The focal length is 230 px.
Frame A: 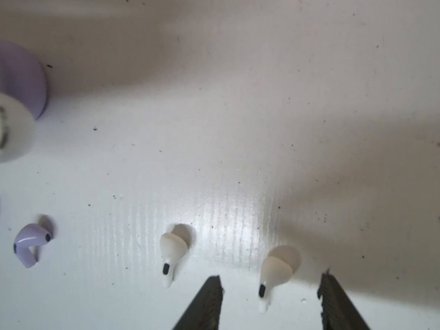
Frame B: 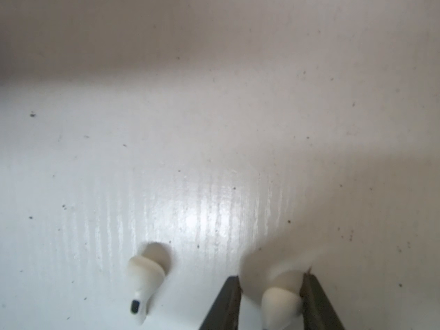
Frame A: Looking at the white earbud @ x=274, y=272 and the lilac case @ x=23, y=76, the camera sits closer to the white earbud.
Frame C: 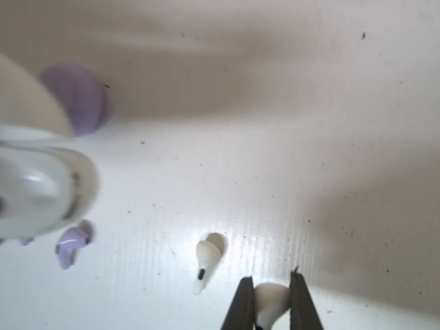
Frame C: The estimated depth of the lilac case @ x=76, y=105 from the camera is 0.171 metres.
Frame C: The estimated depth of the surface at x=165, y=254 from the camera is 0.169 metres.
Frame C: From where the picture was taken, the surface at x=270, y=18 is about 0.137 metres away.
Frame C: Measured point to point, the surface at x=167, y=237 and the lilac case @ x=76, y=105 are 0.098 metres apart.
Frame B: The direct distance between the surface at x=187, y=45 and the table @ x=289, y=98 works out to 0.043 metres.
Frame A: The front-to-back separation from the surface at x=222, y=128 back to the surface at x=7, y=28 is 0.050 metres.
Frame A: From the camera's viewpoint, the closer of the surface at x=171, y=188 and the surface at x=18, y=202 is the surface at x=171, y=188.
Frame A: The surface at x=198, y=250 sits 0.146 metres from the camera.
